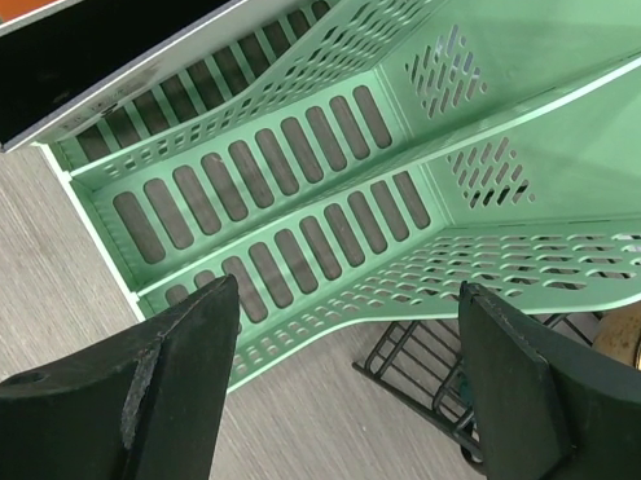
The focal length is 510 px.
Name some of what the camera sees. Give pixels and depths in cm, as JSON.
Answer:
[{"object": "green file rack", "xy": [330, 168], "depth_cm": 43.1}]

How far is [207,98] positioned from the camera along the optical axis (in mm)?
405

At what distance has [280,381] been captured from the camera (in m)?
0.42

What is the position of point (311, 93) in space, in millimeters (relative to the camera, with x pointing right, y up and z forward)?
(-7, 121, 419)

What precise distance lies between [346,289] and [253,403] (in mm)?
119

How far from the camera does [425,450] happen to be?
0.46 meters

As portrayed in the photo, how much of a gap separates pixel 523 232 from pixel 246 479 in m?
0.29

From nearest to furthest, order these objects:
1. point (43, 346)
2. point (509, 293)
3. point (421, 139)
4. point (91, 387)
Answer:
point (91, 387) → point (509, 293) → point (43, 346) → point (421, 139)

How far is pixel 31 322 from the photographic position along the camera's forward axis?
0.38 meters

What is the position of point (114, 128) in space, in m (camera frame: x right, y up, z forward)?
(-0.153, 0.083, 0.388)

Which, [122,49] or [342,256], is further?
[342,256]

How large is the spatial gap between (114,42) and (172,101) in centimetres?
29.7

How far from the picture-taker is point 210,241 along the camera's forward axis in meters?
0.41

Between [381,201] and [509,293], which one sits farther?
[381,201]

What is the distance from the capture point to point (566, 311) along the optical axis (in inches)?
8.07

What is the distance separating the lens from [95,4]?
0.344 ft

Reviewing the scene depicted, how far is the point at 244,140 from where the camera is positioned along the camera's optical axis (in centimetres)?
41.1

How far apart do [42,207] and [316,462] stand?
29.4 centimetres
